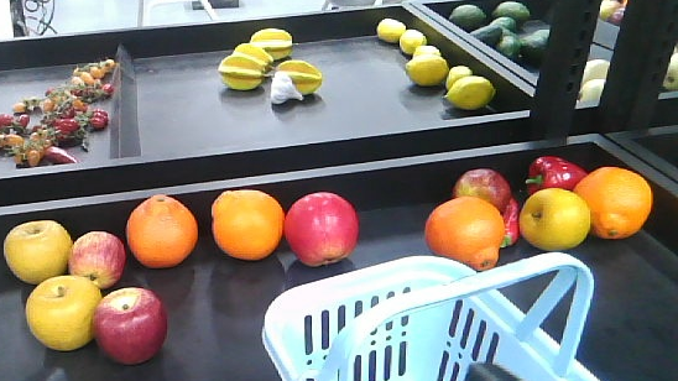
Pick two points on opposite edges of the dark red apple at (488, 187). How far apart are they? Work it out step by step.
Actual size ≈ 7.3 cm
Endpoints: (458, 178), (511, 195)
Size in the image = √((511 - 458)² + (195 - 178)²) = 56 px
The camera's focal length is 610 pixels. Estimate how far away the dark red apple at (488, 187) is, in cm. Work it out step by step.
Depth = focal length · actual size / size in the image = 610 · 7.3 / 56 = 79.5 cm
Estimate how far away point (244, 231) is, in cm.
76.7
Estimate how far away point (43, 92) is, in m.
1.336
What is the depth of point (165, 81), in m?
1.376
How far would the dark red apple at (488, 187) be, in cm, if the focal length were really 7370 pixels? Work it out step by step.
Depth = focal length · actual size / size in the image = 7370 · 7.3 / 56 = 960.7 cm
